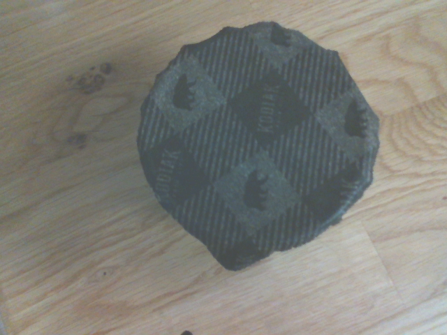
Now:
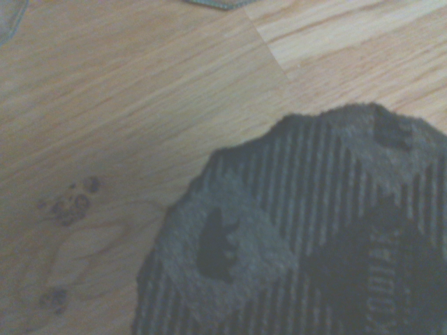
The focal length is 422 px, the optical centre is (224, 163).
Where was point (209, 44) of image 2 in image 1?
out of view
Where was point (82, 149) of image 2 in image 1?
[100, 43]
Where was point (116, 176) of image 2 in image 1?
[124, 64]
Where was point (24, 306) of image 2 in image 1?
[56, 143]
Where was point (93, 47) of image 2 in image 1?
out of view
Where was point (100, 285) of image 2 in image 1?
[110, 134]
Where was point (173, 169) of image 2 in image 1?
[165, 63]
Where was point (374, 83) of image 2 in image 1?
[311, 17]
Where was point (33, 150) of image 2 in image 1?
[65, 41]
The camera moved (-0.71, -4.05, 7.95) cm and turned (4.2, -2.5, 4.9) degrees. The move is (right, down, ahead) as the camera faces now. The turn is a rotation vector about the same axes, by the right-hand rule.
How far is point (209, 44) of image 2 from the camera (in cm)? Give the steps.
In image 1: out of view, so can't triangulate
Estimated depth ≈ 19.8 cm
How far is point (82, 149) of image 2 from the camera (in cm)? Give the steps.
In image 1: (100, 43)
Lens distortion: small
Without the rotation = (100, 43) rotated by (-4.2, 2.5, -4.9) degrees = (113, 87)
Disparity in y = 87 − 149 = -62 px
Pixels from centre = 87 − 163 = -76 px
Depth = (focal length × move down − pixels from centre × move ahead) ÷ disparity = (422 × (-4.05) − (-76) × 7.95) ÷ (-62) = (-1709.1 − (-604.2)) ÷ (-62) = -1104.9 ÷ (-62) = 17.8 cm
